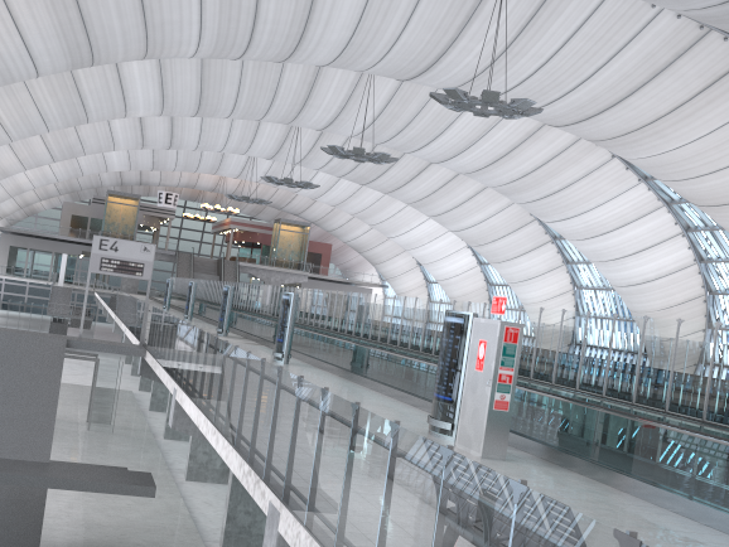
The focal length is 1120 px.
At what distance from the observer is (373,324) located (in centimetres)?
3126

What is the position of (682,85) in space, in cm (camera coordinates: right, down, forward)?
(1270, -751, 4443)

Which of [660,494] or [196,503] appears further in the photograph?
[196,503]

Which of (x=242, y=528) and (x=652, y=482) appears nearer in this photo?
(x=652, y=482)

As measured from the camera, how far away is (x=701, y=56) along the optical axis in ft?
141

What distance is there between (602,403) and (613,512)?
18.4 feet

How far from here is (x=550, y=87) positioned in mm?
46361

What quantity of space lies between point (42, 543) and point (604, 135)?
32.1 metres

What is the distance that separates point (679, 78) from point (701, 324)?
3140 cm

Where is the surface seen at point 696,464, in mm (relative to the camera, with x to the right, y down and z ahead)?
(3571, 2052, 11835)

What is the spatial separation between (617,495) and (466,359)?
3898 millimetres

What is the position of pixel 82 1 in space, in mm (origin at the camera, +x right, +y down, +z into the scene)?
(-9757, -9410, 39521)

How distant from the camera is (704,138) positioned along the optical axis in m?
47.0

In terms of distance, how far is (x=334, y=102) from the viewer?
61435 mm

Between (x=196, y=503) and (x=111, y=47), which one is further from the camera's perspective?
(x=111, y=47)

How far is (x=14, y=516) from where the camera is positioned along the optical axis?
24.7m

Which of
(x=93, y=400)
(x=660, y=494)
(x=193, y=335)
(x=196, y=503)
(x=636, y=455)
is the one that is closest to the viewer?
(x=660, y=494)

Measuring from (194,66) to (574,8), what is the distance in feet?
75.9

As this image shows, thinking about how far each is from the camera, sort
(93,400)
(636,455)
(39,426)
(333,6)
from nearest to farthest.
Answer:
(636,455), (39,426), (333,6), (93,400)

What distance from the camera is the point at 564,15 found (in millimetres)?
41858

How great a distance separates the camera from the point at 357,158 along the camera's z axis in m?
57.0

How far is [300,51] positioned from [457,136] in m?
19.5

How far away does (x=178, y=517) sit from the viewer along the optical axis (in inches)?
1268
